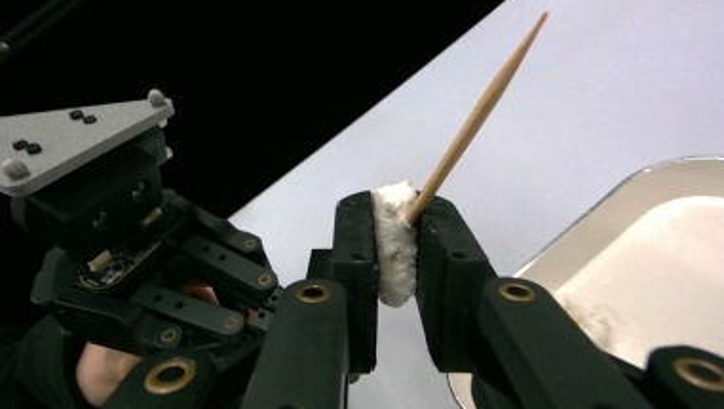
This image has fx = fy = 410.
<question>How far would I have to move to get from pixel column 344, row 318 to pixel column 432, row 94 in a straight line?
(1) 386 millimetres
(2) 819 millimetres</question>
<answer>1</answer>
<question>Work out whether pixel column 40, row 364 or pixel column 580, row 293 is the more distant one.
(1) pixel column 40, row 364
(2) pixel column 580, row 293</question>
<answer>1</answer>
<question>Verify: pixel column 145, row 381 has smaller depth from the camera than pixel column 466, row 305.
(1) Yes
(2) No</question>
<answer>1</answer>
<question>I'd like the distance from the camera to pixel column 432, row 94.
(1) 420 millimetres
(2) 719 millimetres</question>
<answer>1</answer>
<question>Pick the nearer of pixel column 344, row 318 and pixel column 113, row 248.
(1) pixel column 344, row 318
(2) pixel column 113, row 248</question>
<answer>1</answer>
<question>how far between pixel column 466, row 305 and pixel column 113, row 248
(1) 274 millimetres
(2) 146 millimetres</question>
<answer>2</answer>
